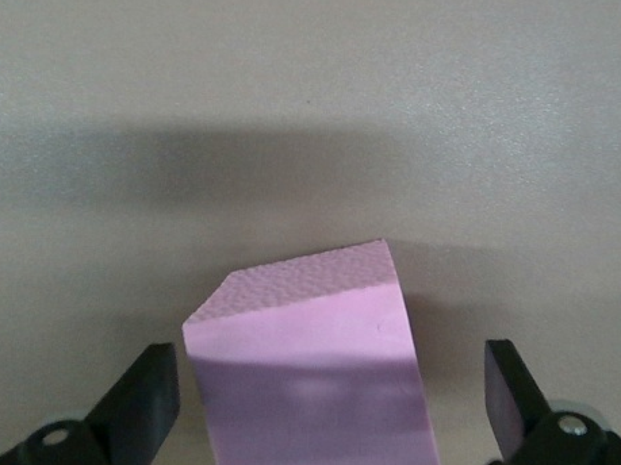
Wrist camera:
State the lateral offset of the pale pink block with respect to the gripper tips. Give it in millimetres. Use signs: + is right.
-6
